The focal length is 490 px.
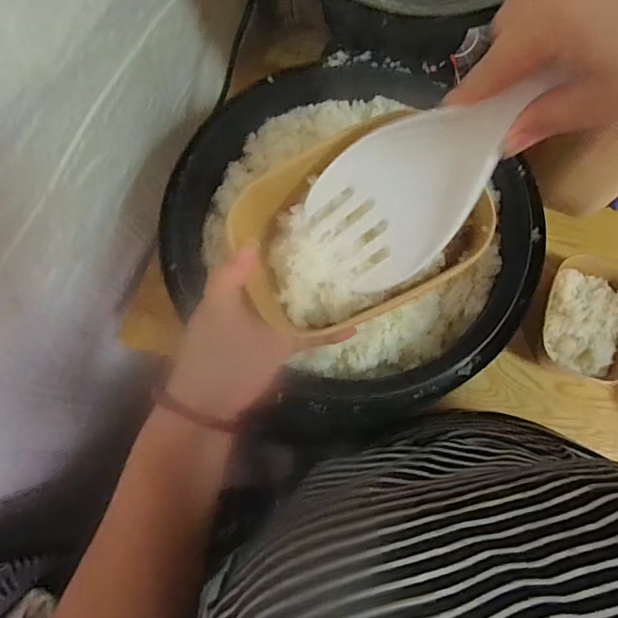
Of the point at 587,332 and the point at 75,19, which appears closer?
the point at 75,19

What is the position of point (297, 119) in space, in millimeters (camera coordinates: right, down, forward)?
(-11, -208, 525)

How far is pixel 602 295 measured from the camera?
0.643 metres

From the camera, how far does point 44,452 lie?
735mm

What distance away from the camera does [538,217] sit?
459 millimetres

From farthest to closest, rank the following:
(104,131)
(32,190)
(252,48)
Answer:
(252,48) > (104,131) > (32,190)

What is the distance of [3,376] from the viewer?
2.009 ft

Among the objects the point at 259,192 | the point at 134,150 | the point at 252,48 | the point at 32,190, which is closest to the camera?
the point at 259,192

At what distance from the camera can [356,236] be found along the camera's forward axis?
33.7 centimetres

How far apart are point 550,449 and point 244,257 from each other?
332 mm

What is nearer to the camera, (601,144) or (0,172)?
(0,172)

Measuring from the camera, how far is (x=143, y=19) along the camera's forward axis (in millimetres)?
557

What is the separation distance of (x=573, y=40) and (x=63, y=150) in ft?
1.729

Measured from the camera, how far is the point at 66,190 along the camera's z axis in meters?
0.579

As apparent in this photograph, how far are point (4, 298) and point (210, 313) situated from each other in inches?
13.76

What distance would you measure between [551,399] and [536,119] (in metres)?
0.542

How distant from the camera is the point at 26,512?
0.736 metres

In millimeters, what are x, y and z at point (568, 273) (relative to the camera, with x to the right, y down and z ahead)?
(367, -51, 657)

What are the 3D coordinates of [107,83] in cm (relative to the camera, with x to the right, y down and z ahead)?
(-22.2, -25.6, 56.3)

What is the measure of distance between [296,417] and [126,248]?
42.0 cm

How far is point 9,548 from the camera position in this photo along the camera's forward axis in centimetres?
72.6

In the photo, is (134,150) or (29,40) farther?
(134,150)

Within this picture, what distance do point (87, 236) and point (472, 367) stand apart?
1.616 ft
